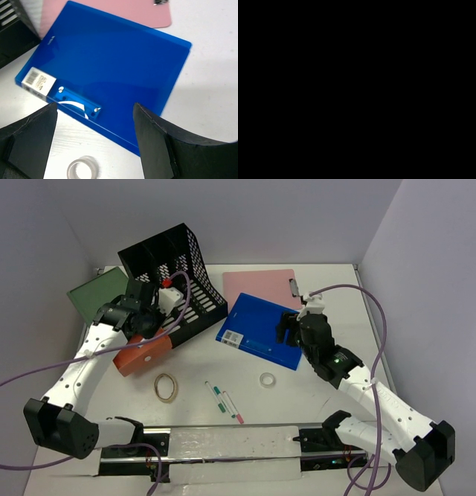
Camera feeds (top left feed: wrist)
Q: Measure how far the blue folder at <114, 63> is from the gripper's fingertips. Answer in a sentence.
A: The distance from the fingertips to the blue folder at <114, 63> is 230 mm.
